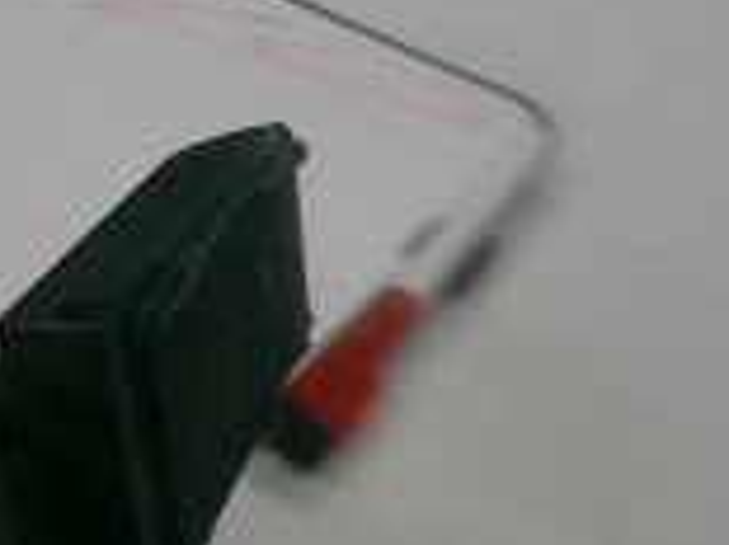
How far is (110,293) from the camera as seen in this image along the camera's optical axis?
74 mm

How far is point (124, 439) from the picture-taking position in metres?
0.07

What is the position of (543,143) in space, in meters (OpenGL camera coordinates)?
(0.053, 0.038, -0.296)

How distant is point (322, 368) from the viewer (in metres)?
0.22

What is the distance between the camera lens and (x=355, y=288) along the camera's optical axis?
0.815ft

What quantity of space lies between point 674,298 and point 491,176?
0.06 metres

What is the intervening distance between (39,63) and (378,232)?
0.381ft

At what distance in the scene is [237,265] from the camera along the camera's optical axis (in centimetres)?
8.7

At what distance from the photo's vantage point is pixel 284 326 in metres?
0.10

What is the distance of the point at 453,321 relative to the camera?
0.25m

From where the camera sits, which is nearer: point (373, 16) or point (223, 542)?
point (223, 542)

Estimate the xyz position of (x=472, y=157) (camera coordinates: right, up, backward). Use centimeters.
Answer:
(3.1, 3.3, -28.8)

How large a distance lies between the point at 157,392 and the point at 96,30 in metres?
0.27

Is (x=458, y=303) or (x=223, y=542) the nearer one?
(x=223, y=542)

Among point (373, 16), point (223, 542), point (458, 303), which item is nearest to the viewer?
point (223, 542)

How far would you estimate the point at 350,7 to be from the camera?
353 mm

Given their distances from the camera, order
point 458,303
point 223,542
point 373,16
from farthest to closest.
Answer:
1. point 373,16
2. point 458,303
3. point 223,542

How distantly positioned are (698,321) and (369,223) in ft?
0.29

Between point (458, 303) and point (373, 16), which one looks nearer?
point (458, 303)

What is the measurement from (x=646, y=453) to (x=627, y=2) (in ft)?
0.68

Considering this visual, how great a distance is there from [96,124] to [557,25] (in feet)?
0.52

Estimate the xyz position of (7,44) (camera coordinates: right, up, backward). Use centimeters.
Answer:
(-10.1, 6.7, -31.6)

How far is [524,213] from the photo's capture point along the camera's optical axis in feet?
0.91
